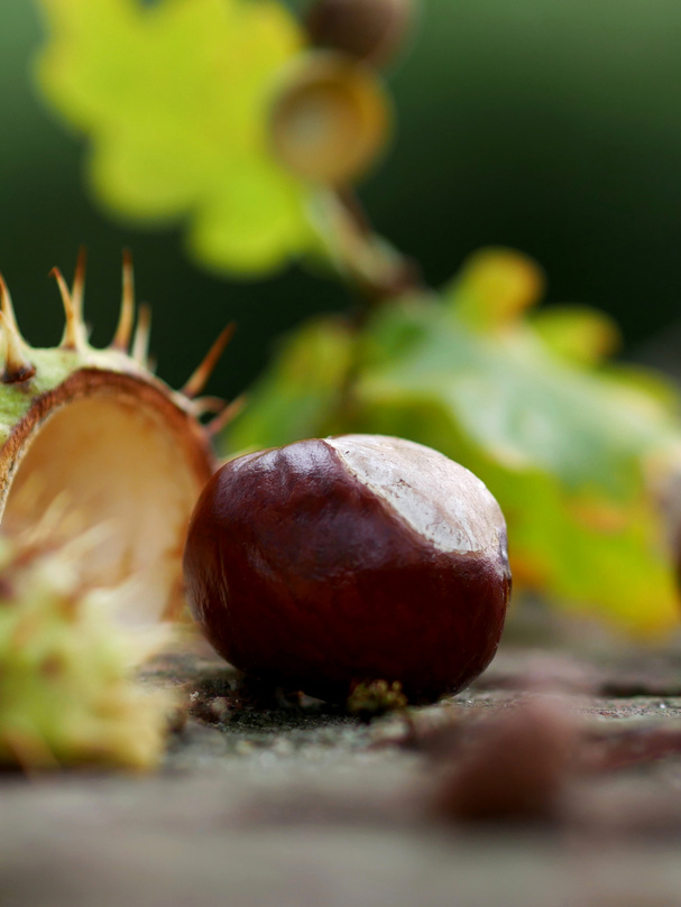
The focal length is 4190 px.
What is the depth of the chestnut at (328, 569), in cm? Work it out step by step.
Opposite edges: (184, 567), (510, 567)
True size ≈ 3.4 cm
Size in pixels = 510 − 184 = 326 px
Depth = focal length × true size / size in pixels = 4190 × 3.4 / 326 = 43.7 cm
